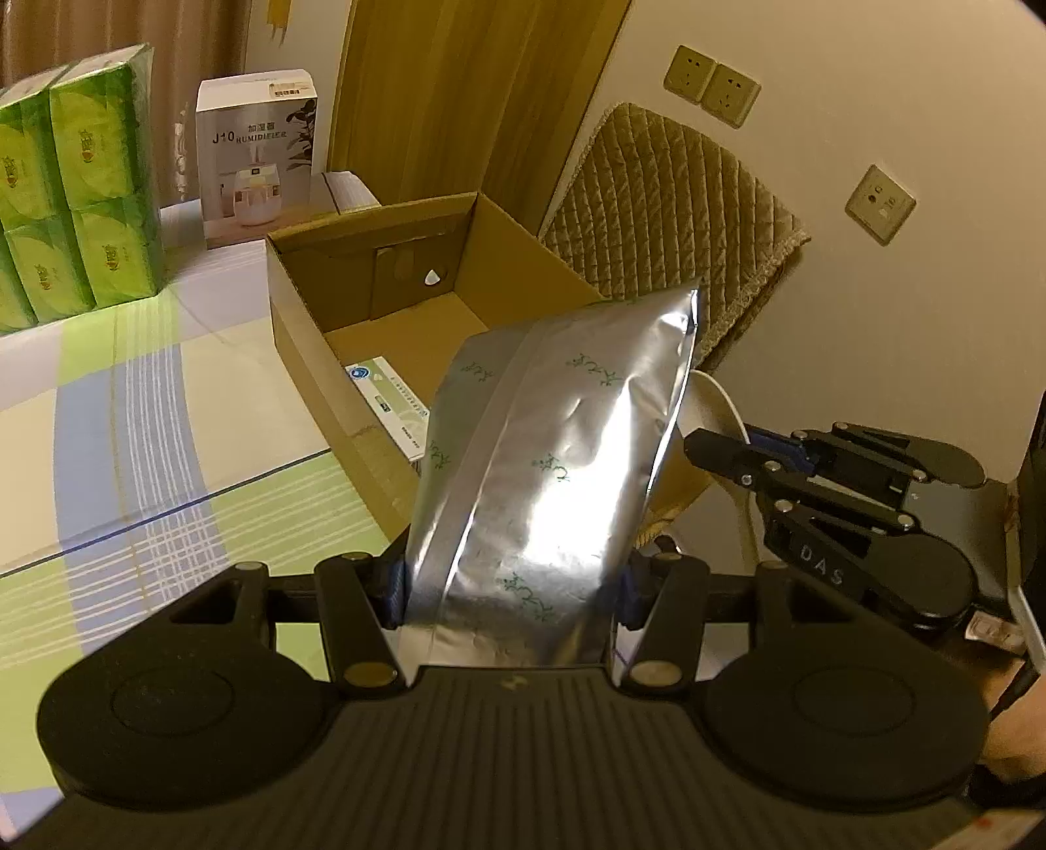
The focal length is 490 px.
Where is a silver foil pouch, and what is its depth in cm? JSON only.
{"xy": [554, 417], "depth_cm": 12.3}
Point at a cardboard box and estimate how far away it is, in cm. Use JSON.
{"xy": [255, 122], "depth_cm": 38.5}
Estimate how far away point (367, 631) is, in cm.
7.0
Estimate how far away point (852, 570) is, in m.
0.125
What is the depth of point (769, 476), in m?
0.178
